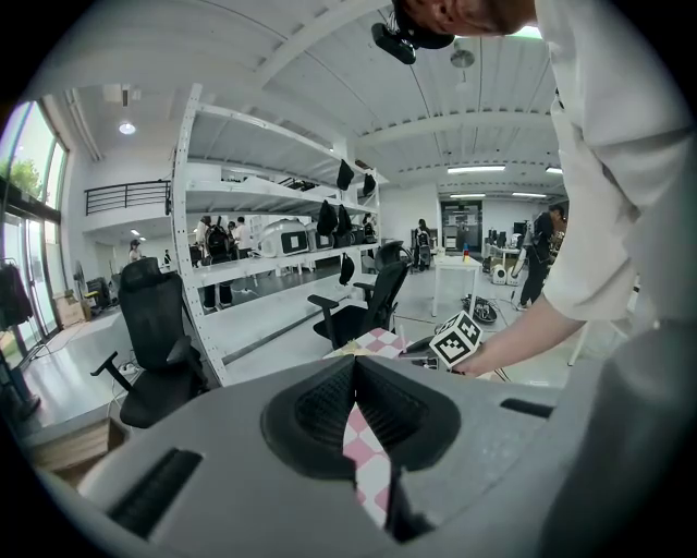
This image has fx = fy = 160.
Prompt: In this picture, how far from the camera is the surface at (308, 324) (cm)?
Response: That's 181.7 cm.

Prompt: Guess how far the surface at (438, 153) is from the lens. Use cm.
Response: The camera is 268.4 cm from the surface at (438, 153).

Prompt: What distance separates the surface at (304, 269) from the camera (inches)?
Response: The surface at (304, 269) sits about 170.4 in away.

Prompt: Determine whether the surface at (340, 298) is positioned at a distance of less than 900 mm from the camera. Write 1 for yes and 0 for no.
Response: 0

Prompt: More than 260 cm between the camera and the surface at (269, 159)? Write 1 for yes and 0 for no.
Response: 0

